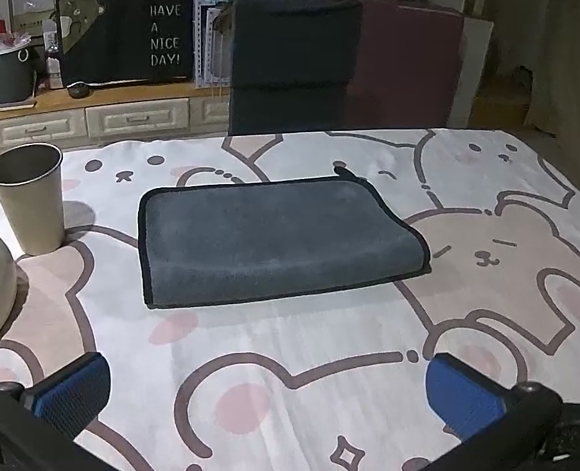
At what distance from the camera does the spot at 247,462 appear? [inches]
13.1 inches
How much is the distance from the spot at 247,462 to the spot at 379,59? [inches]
78.1 inches
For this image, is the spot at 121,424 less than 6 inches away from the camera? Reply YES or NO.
NO
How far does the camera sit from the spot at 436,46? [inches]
81.1 inches
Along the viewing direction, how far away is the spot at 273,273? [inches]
18.3 inches
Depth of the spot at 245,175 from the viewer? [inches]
25.1 inches
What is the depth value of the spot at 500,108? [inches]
105.2 inches
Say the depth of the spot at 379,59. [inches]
79.4 inches
